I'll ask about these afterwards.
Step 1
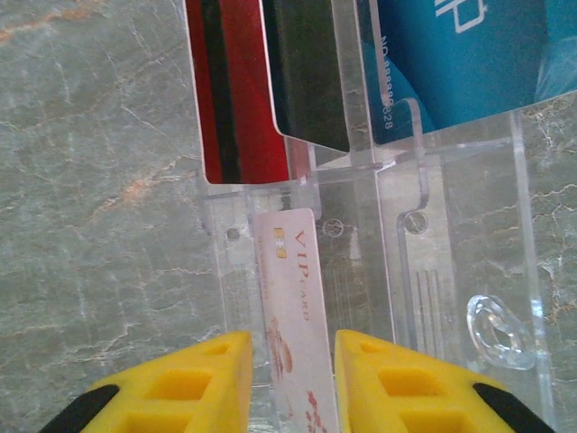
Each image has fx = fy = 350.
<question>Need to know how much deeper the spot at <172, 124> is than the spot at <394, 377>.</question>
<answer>112 mm.</answer>
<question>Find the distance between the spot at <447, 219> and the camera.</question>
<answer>175 mm.</answer>
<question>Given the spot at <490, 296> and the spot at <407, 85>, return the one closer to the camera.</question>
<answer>The spot at <407, 85>.</answer>
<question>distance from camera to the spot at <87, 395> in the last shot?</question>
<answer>62 mm.</answer>
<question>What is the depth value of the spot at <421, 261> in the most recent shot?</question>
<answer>176 mm.</answer>
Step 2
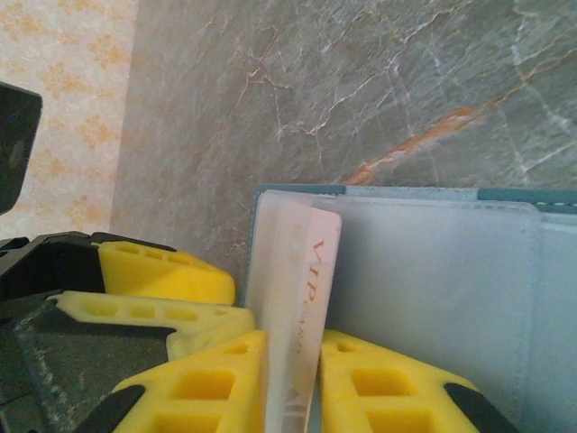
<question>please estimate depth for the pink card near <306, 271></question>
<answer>80 mm.</answer>
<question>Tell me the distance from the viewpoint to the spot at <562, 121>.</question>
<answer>69 mm.</answer>
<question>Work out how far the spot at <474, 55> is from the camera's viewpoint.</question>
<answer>86 mm.</answer>
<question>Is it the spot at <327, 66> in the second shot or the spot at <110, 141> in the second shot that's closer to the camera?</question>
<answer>The spot at <327, 66> in the second shot.</answer>
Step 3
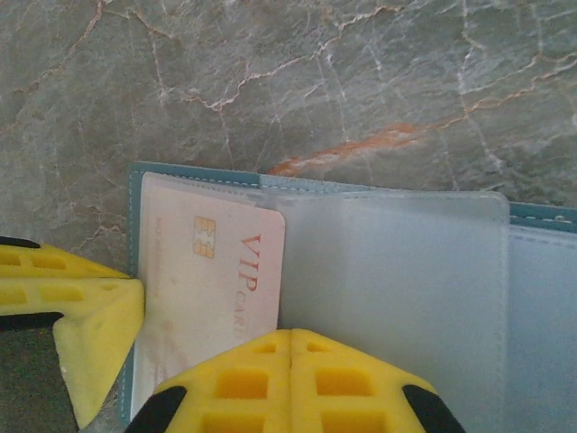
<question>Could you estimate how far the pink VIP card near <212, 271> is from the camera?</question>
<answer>103 mm.</answer>
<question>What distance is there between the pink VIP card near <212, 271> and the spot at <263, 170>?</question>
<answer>34 mm.</answer>
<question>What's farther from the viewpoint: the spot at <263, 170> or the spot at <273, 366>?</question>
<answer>The spot at <263, 170>.</answer>
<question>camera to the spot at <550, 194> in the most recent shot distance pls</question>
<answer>73 mm.</answer>
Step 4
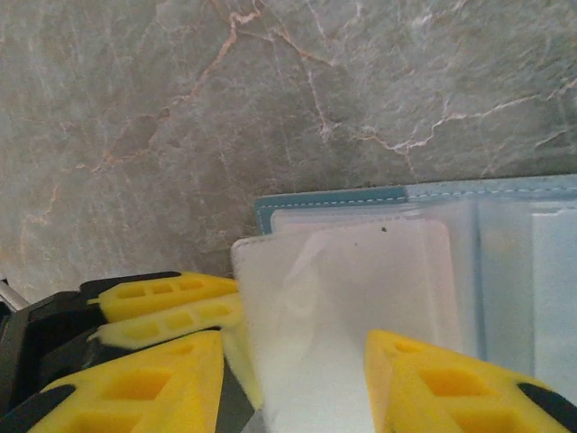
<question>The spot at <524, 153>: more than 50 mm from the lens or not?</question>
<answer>Yes.</answer>
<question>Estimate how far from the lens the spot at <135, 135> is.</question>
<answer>183 mm.</answer>
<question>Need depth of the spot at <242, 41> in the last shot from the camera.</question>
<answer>125 mm.</answer>
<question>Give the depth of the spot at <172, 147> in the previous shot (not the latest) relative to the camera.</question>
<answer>124 mm.</answer>
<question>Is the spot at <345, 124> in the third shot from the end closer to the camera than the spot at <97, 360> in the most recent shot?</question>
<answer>No.</answer>
